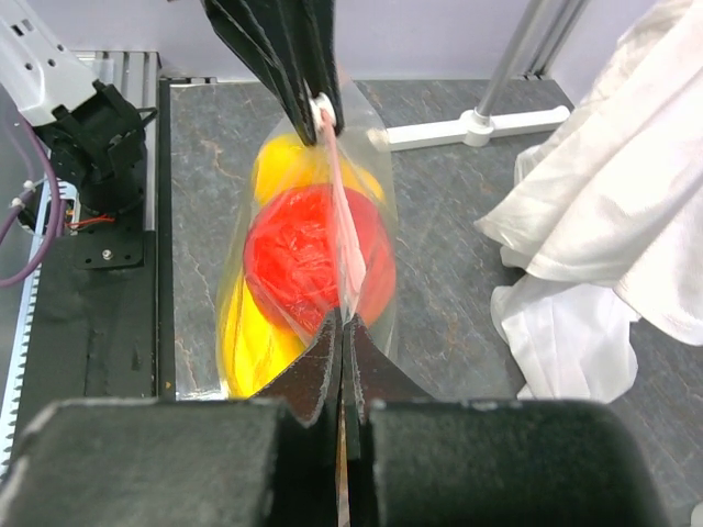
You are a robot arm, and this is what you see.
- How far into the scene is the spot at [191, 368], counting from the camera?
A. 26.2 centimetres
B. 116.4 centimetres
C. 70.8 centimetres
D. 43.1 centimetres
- D. 43.1 centimetres
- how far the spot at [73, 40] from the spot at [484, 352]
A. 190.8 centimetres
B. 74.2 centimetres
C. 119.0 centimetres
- B. 74.2 centimetres
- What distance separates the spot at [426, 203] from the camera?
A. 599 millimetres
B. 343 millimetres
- A. 599 millimetres
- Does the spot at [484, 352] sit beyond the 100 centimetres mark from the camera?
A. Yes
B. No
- B. No
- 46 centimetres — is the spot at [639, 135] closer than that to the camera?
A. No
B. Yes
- B. Yes
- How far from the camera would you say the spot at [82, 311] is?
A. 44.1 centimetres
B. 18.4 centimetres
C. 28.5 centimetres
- A. 44.1 centimetres
